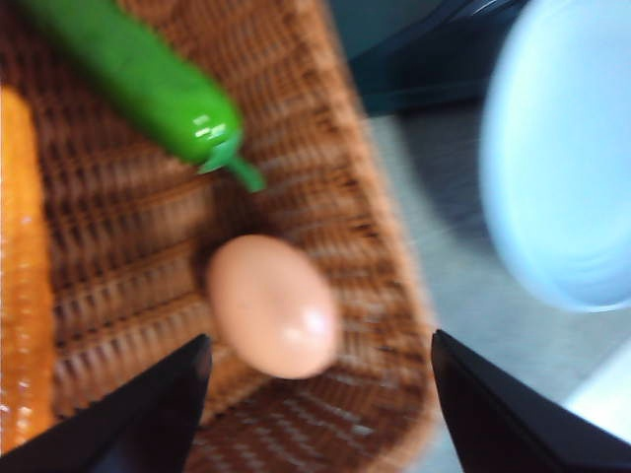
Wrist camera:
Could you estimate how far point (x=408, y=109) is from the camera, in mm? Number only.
276
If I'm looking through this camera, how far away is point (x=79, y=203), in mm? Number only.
172
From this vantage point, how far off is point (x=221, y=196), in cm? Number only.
20.1
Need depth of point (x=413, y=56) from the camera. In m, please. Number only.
0.281
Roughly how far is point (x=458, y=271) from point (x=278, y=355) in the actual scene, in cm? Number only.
15.6
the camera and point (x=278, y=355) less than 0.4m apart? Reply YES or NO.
YES
